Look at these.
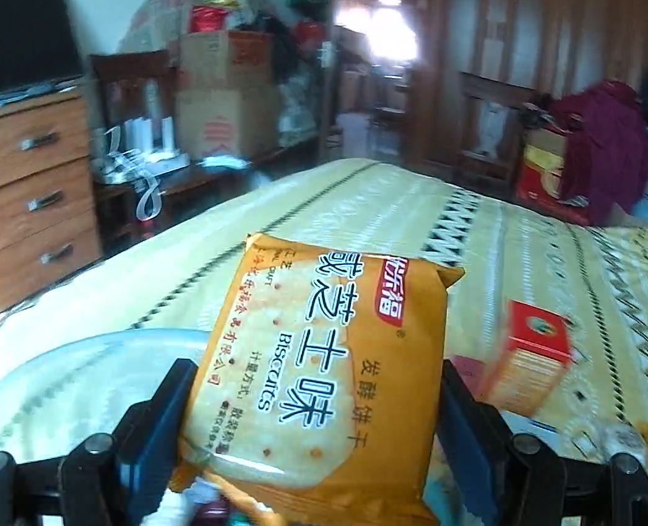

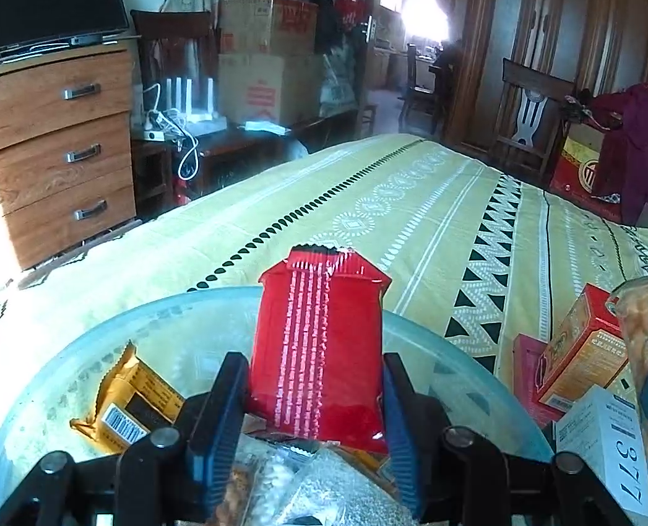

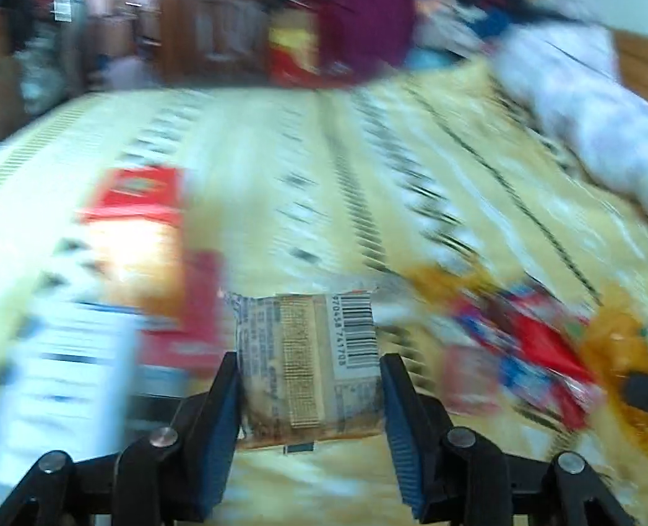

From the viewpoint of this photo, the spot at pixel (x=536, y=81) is 3 feet away.
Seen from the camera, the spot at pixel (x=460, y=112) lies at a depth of 3 feet.
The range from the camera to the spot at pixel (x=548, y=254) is 2 feet.
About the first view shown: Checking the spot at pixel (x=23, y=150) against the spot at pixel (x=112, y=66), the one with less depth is the spot at pixel (x=23, y=150).
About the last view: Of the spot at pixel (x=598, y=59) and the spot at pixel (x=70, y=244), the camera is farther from the spot at pixel (x=598, y=59).
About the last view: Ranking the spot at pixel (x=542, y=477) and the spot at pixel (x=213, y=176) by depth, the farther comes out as the spot at pixel (x=213, y=176).
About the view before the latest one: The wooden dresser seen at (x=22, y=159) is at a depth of 2 feet.
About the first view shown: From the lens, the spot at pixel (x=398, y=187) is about 4 feet away.
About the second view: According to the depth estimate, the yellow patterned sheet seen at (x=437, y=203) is 3 feet from the camera.
